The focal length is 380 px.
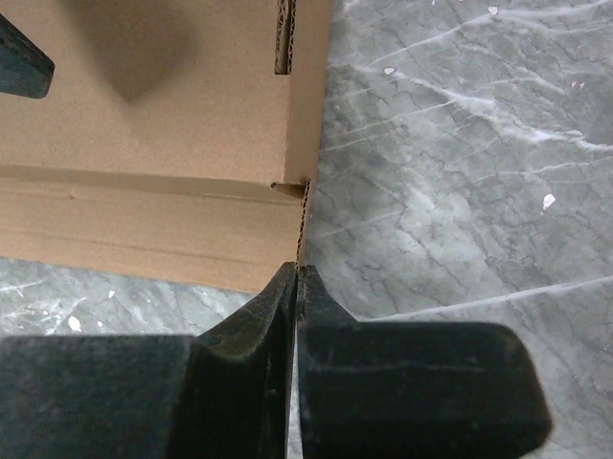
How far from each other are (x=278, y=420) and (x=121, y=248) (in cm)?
13.2

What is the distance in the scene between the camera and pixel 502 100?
0.464 feet

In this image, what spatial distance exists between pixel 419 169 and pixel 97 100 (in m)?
0.116

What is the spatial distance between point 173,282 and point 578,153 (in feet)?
0.581

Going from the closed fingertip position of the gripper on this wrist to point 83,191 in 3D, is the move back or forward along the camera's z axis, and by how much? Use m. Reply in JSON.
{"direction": "forward", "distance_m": 0.026}

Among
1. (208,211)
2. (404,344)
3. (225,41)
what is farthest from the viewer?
(208,211)

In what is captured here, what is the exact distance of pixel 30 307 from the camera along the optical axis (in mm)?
197

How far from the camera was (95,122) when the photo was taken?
0.387 ft

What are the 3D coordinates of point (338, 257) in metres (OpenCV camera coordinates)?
(0.011, 0.013, 0.160)

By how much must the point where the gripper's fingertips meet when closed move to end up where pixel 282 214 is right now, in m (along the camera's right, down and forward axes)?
(-0.010, -0.022, 0.009)

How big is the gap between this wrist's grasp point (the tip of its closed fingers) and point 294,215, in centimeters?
2.3

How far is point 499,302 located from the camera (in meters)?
0.148

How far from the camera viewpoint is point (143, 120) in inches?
4.51

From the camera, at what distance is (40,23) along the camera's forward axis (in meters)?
0.118

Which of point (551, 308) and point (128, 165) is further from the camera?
point (551, 308)

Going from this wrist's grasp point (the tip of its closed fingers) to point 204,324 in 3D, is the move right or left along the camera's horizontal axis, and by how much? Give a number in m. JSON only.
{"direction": "left", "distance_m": 0.048}

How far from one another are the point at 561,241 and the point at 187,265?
0.154 meters

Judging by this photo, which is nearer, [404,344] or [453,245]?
[404,344]

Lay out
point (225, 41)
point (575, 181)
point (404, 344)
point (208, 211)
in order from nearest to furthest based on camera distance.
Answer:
1. point (404, 344)
2. point (225, 41)
3. point (575, 181)
4. point (208, 211)

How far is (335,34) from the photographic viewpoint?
0.151 m

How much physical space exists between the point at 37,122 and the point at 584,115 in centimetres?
19.0

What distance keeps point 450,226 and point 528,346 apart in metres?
0.057

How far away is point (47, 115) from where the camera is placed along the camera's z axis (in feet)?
0.397

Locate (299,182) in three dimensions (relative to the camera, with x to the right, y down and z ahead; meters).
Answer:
(-0.005, -0.014, 0.122)

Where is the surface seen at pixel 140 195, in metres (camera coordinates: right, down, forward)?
(-0.079, -0.014, 0.171)

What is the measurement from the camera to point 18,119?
12.3 cm
